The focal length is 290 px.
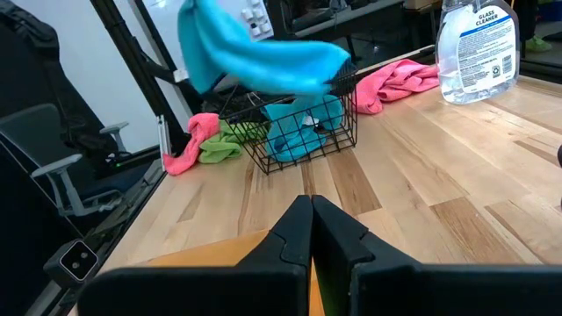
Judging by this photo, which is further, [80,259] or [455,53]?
[455,53]

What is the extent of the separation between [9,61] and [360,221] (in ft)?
9.43

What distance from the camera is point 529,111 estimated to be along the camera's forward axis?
0.39m

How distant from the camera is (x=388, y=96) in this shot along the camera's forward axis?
0.58 m

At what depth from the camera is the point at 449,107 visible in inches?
19.09

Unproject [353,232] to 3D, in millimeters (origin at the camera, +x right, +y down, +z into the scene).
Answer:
(18, 19, 74)

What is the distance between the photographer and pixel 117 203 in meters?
2.00

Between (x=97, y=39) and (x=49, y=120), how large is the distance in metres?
0.95

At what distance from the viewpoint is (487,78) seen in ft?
1.46

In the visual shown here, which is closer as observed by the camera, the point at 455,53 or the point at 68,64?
the point at 455,53

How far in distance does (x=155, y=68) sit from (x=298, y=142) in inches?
17.89

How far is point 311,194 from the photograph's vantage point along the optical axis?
40.2 centimetres

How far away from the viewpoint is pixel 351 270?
0.06 meters

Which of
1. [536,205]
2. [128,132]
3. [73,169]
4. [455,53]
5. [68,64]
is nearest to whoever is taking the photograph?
[536,205]

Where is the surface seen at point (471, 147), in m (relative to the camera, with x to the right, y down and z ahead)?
(0.243, -0.014, 0.369)

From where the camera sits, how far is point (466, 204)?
0.29m

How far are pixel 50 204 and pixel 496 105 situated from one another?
2.69m
